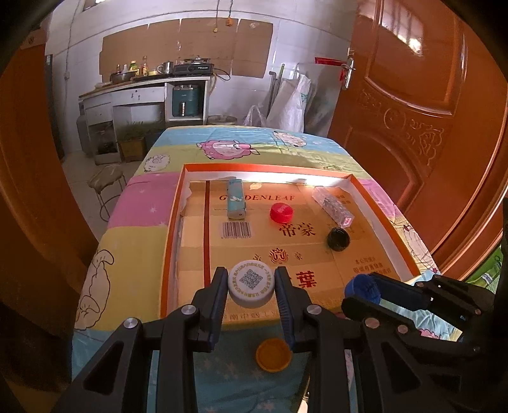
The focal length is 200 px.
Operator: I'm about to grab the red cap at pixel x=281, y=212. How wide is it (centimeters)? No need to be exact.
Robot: 3 cm
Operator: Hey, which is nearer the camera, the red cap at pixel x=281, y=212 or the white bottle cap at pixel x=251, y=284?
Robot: The white bottle cap is nearer.
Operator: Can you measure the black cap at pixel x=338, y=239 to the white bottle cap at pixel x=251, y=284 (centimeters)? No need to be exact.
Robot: The distance is about 16 cm.
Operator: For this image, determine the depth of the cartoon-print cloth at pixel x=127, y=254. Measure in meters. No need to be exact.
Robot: 0.18 m or so.
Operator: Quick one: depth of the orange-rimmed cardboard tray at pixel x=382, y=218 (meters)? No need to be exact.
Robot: 0.26 m.
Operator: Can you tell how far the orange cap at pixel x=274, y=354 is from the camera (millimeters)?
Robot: Close to 134 mm.
